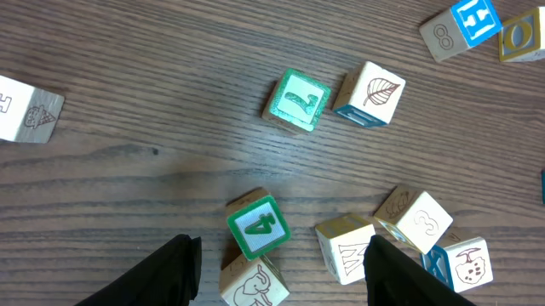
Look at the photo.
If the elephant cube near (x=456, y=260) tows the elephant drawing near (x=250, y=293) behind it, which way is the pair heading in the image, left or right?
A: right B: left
A
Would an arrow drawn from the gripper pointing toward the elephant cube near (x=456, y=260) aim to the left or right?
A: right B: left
A
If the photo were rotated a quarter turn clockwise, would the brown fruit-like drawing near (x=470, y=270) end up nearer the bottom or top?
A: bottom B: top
A
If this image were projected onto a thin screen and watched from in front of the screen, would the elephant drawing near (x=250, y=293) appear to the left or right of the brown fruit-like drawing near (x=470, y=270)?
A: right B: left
B
